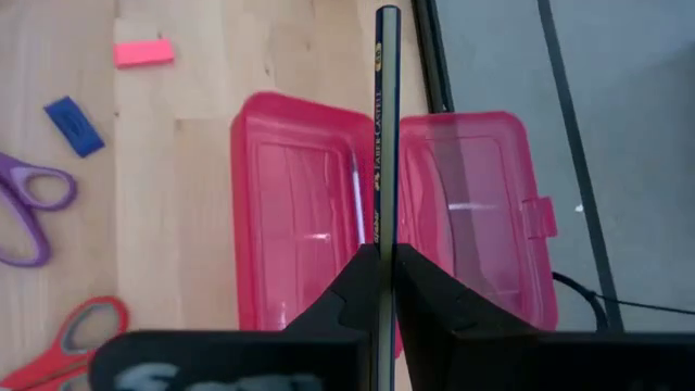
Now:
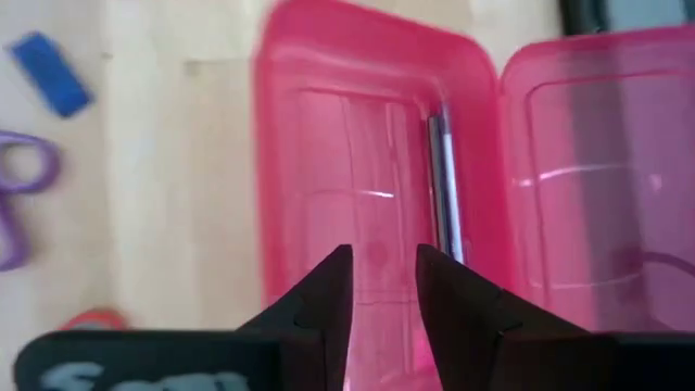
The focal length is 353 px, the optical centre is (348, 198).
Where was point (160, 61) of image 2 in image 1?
[157, 119]
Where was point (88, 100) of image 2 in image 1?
[102, 145]
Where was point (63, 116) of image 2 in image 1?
[81, 156]
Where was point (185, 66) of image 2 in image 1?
[175, 124]
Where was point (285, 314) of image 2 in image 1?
on the gripper
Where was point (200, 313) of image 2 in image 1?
[181, 298]
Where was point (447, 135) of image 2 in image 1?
[356, 173]
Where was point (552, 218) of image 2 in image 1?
[425, 229]
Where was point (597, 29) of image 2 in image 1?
[445, 109]
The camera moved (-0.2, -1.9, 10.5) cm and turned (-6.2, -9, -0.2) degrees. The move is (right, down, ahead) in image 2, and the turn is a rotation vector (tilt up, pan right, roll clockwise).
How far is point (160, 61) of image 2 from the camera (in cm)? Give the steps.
In image 1: (157, 119)
Lens distortion: small
Corrected for the turn = (157, 119) rotated by (6.2, 9, 0.2) degrees = (220, 84)
Disparity in x = 220 − 160 = 60 px
Pixels from centre = 220 − 348 = -128 px
Depth = (focal length × move right − pixels from centre × move ahead) ÷ disparity = (353 × (-0.2) − (-128) × 10.5) ÷ 60 = (-70.6 − (-1344)) ÷ 60 = 1273.4 ÷ 60 = 21.2 cm
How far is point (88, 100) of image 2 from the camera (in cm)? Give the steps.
In image 1: (102, 145)
Lens distortion: small
Corrected for the turn = (102, 145) rotated by (6.2, 9, 0.2) degrees = (173, 111)
Disparity in x = 173 − 88 = 85 px
Pixels from centre = 173 − 348 = -175 px
Depth = (focal length × move right − pixels from centre × move ahead) ÷ disparity = (353 × (-0.2) − (-175) × 10.5) ÷ 85 = (-70.6 − (-1837.5)) ÷ 85 = 1766.9 ÷ 85 = 20.8 cm
